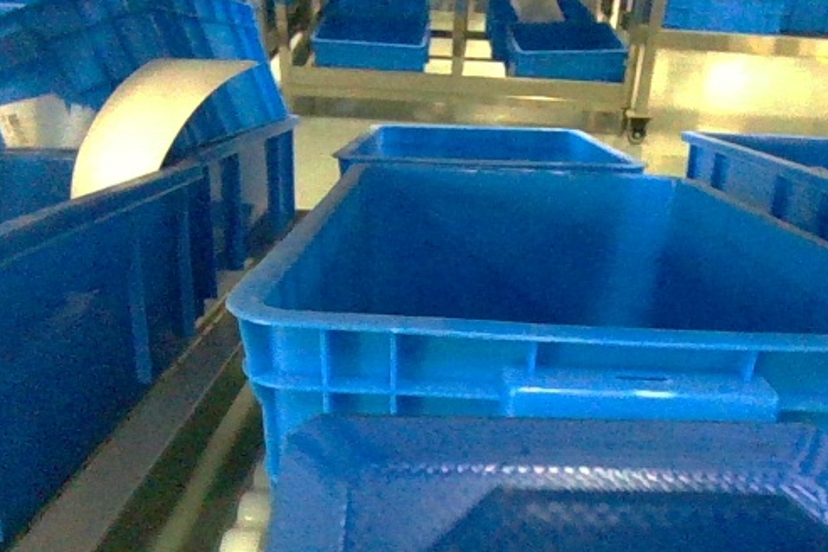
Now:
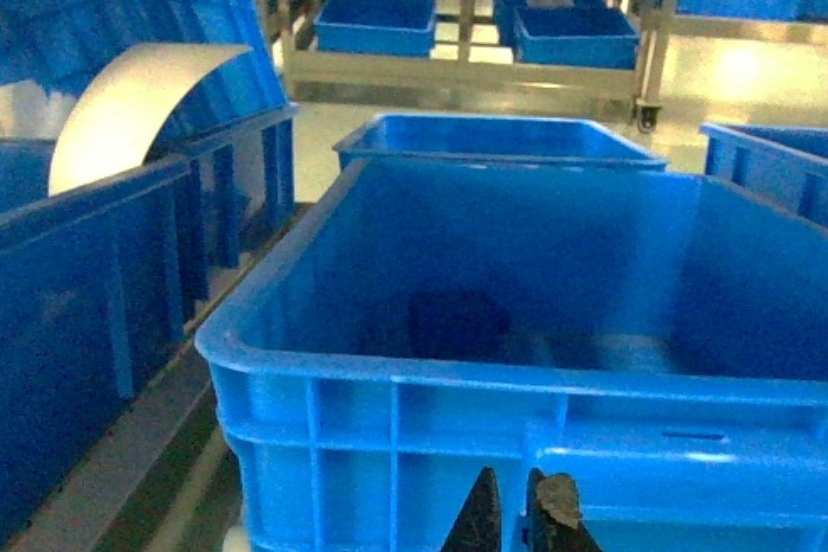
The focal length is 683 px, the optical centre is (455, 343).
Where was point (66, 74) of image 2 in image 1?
[86, 89]
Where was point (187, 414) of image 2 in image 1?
[200, 399]
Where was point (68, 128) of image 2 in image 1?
[89, 137]
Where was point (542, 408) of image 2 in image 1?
[518, 357]
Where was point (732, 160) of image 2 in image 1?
[711, 165]
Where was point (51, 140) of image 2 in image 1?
[72, 149]
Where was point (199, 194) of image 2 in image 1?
[209, 199]
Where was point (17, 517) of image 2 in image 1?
[54, 482]
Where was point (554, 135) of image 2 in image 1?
[542, 143]
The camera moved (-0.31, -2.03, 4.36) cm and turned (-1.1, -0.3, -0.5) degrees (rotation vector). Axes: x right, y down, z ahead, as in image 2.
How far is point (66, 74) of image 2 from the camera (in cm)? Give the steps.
Match in image 1: (86, 89)
Lens distortion: small
Without the rotation = (86, 89) rotated by (1.1, 0.3, 0.5) degrees = (90, 71)
Shift in x = 90 - 66 = 24 px
Pixels from centre = 90 - 455 = -365 px
Depth = (focal length · move right - pixels from centre · move ahead) / shift = (683 · (-0.31) - (-365) · 4.36) / 24 = (-211.73 - (-1591.4)) / 24 = 1379.67 / 24 = 57.5 cm
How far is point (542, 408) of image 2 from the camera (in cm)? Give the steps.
Match in image 1: (518, 357)
Lens distortion: small
Without the rotation = (518, 357) rotated by (1.1, 0.3, 0.5) degrees = (522, 344)
Shift in y = 344 - 408 = -64 px
Pixels from centre = 344 - 343 = 1 px
Depth = (focal length · move down - pixels from centre · move ahead) / shift = (683 · (-2.03) - 1 · 4.36) / (-64) = (-1386.49 - 4.36) / (-64) = -1390.85 / (-64) = 21.7 cm
